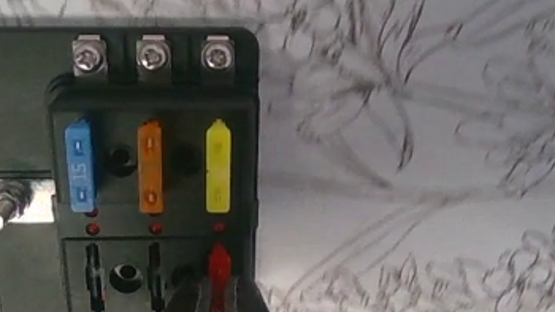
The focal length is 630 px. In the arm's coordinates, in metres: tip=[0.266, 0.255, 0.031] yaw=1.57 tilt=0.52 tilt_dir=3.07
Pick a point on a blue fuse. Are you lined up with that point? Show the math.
Blue fuse: at (80, 133)
Spot straight below the gripper: (199, 248)
Offset right in the picture ≈ -0.026 m
Offset up in the picture ≈ 0.037 m
Picture right, in the arm's axes = (cos(yaw), sin(yaw)) = (cos(1.57), sin(1.57)) = (0.001, 1.000)
Picture up, in the arm's axes = (-sin(yaw), cos(yaw)) = (-1.000, 0.001)
Move = offset right × picture right + offset up × picture up = -0.026 × (0.001, 1.000) + 0.037 × (-1.000, 0.001) = (-0.037, -0.026) m
Target = tip + move = (0.266, 0.255) + (-0.037, -0.026) = (0.229, 0.229) m
Distance to move = √((-0.037)² + (-0.026)²) = 0.045 m
Lined up (within 0.02 m)? 0.045 ≥ 0.02, so no
